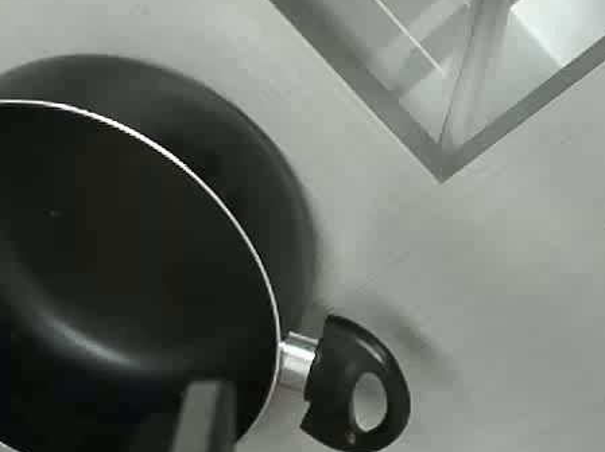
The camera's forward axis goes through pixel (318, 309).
<question>Tell me the x, y and z of the black side handle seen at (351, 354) as seen from the camera, in inches, with x right, y down, z forward.</question>
<answer>(0.7, 0.9, 19.7)</answer>
